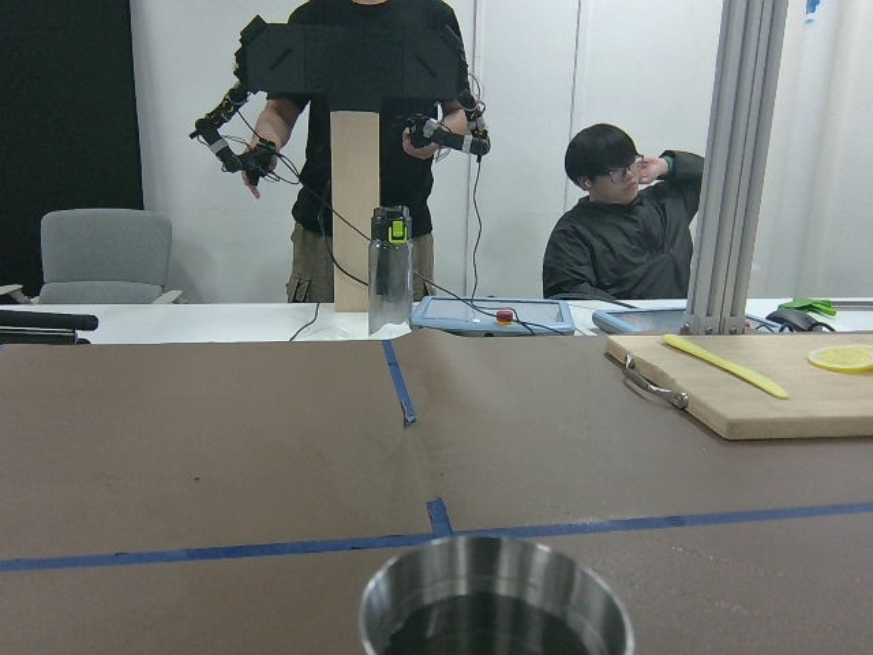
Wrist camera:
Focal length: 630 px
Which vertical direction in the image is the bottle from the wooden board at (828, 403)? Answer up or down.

up

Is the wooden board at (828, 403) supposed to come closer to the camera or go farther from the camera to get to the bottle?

farther

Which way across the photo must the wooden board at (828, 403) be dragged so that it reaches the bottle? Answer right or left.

left

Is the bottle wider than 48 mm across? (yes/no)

yes

